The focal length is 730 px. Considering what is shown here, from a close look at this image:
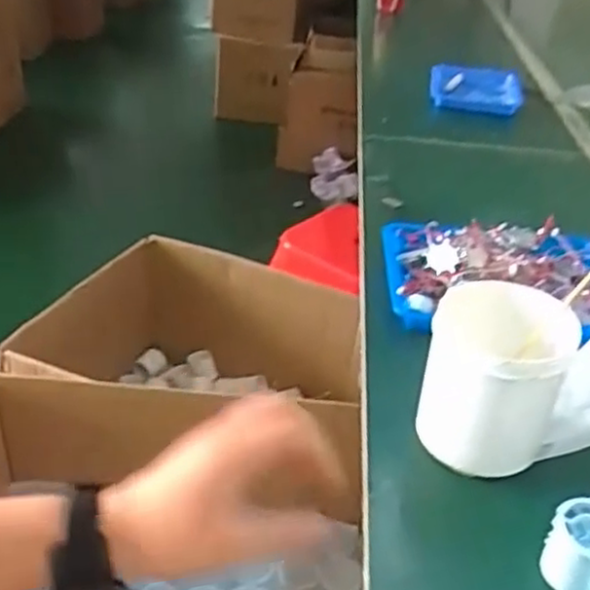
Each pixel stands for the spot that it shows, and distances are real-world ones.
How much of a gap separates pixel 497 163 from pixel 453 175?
7.7 centimetres

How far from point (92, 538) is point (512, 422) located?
342 mm

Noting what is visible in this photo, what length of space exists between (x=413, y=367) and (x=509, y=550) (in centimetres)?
21.9

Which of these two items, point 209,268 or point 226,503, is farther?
point 209,268

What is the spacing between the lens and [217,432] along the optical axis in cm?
44.6

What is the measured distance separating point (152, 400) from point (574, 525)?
523 mm

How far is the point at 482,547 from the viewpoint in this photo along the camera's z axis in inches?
23.38

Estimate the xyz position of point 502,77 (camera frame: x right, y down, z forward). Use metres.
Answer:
(0.443, -0.463, 1.564)

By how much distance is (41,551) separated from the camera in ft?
1.373

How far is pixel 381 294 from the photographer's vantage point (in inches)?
31.88

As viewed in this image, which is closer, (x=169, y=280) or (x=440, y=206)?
(x=440, y=206)

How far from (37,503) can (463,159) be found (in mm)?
1011

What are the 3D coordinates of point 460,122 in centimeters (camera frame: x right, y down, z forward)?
(32.4, -33.8, 143.7)

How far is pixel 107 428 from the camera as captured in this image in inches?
35.54

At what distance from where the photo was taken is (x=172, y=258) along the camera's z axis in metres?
1.447

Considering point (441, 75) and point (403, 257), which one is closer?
point (403, 257)

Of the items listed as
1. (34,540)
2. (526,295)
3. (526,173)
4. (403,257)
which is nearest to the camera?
(34,540)

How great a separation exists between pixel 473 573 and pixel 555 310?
22.8 centimetres

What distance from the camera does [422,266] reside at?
2.863 feet

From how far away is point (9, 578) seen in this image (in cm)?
41.8

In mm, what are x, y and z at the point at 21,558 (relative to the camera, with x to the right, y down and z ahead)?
(-158, 152, 417)

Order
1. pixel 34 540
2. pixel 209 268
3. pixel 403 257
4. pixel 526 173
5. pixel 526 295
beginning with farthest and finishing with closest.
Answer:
pixel 209 268
pixel 526 173
pixel 403 257
pixel 526 295
pixel 34 540

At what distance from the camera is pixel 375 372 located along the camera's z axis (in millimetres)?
742
